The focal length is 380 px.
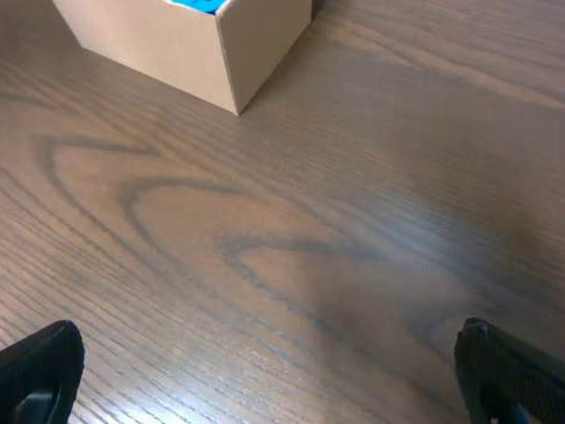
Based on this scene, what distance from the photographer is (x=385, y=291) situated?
26.3cm

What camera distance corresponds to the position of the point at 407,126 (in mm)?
320

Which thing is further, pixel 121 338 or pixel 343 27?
pixel 343 27

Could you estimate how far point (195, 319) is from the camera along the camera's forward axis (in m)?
0.258

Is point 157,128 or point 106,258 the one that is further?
point 157,128

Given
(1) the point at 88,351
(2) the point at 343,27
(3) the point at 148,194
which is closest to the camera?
(1) the point at 88,351

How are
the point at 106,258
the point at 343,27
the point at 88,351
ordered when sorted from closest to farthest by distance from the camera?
the point at 88,351 → the point at 106,258 → the point at 343,27

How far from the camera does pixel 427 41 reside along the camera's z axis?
1.182 ft

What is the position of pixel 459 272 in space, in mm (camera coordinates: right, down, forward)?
(121, 42, 267)

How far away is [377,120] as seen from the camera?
323 millimetres

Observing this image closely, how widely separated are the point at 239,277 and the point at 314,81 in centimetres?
18.9

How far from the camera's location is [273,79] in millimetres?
347

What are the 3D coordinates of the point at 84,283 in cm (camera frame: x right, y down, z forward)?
(-14.5, 5.2, 27.1)

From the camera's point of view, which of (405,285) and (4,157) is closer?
(405,285)

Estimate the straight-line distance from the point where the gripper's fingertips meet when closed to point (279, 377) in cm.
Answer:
16.3

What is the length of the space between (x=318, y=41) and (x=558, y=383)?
14.03 inches

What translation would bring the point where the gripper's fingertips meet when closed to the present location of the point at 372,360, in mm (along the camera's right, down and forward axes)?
(61, 60, 149)

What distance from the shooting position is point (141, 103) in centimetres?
34.1

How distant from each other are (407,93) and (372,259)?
0.513 ft

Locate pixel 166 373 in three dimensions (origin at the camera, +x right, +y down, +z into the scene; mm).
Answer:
(-75, 105, 244)

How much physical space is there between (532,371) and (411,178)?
24.1 cm

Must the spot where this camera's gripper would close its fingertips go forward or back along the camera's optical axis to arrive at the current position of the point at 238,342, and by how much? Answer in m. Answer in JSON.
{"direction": "forward", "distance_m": 0.156}

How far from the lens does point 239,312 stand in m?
0.260

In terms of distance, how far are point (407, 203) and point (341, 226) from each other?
0.176 ft

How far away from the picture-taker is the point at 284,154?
31.2 centimetres

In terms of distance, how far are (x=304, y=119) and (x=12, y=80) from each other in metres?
0.289

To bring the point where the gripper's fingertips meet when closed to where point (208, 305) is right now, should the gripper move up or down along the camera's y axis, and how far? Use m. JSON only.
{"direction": "down", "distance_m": 0.030}
